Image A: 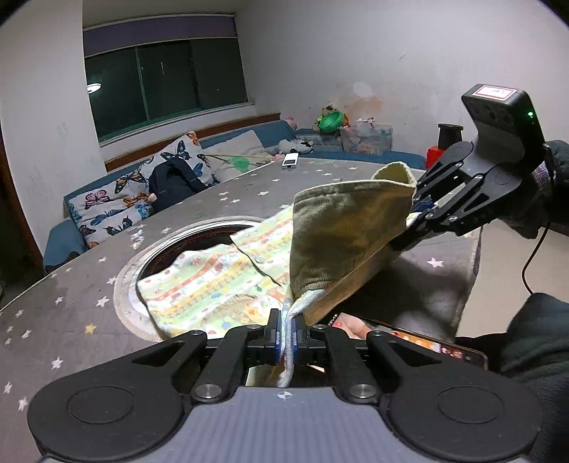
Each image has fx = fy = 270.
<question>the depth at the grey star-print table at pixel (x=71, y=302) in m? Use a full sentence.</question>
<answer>The grey star-print table at pixel (x=71, y=302) has a depth from the camera of 0.33 meters.</answer>
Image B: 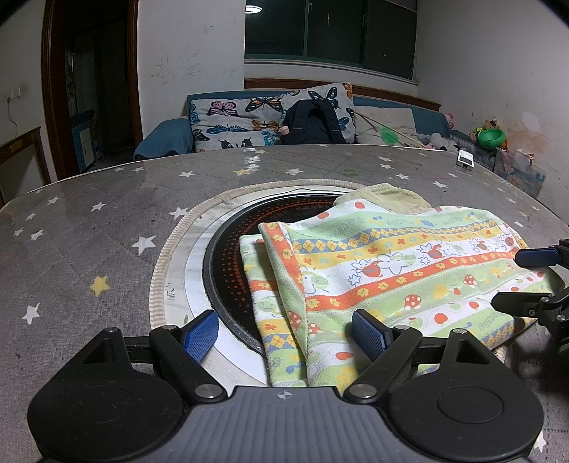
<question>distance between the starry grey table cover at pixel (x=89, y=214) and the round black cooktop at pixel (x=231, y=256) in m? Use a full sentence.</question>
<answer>The distance from the starry grey table cover at pixel (x=89, y=214) to the round black cooktop at pixel (x=231, y=256) is 0.21 meters.</answer>
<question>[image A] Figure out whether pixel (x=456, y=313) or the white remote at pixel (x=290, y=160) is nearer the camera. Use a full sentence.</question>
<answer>For the white remote at pixel (x=290, y=160) versus pixel (x=456, y=313), closer to the camera is pixel (x=456, y=313).</answer>
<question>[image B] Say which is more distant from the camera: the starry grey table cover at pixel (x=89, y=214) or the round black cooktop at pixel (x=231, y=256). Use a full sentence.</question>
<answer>As for the starry grey table cover at pixel (x=89, y=214) and the round black cooktop at pixel (x=231, y=256), the farther away is the starry grey table cover.</answer>
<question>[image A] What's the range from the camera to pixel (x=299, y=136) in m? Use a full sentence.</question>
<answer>The estimated depth of pixel (x=299, y=136) from the camera is 2.57 meters.</answer>
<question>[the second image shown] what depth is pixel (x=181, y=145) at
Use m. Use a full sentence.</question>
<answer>The camera depth at pixel (x=181, y=145) is 1.15 meters.</answer>
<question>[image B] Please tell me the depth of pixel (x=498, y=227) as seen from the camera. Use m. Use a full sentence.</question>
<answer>Pixel (x=498, y=227) sits 0.24 meters from the camera.</answer>
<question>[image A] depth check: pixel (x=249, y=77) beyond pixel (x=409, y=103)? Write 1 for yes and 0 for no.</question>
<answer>1</answer>
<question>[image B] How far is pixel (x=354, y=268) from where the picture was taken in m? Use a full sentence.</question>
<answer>The camera is separated from pixel (x=354, y=268) by 0.19 meters.</answer>
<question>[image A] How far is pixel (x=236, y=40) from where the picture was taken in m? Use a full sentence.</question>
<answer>The depth of pixel (x=236, y=40) is 2.59 meters.</answer>
